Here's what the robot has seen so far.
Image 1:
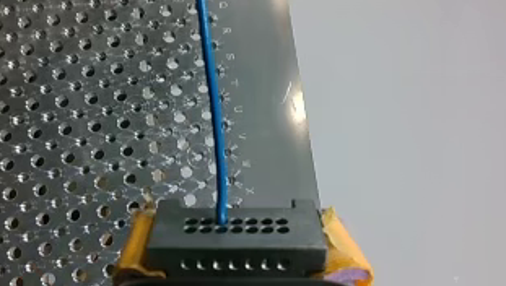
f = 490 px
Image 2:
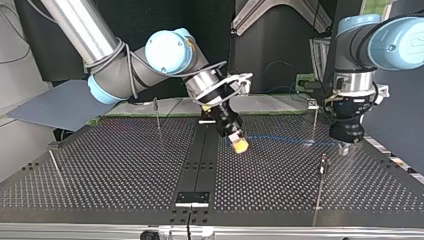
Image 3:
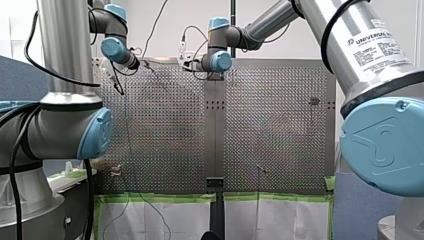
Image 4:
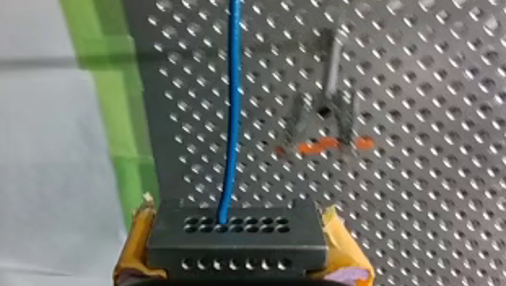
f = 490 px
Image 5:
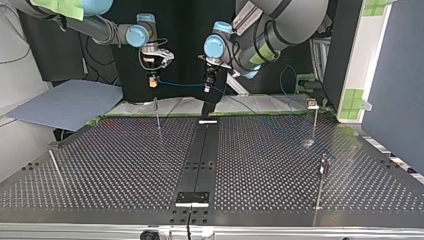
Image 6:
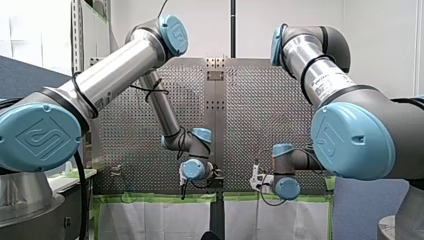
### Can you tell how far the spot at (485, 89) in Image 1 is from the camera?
40 cm

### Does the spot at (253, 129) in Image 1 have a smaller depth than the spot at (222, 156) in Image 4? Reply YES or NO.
YES

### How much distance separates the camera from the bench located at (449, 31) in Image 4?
34 cm

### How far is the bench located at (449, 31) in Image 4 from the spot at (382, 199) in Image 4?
14 cm

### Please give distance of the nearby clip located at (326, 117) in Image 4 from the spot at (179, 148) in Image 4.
13 cm

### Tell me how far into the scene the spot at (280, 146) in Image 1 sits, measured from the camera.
36 cm

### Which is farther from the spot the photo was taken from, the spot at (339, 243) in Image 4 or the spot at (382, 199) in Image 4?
the spot at (382, 199) in Image 4

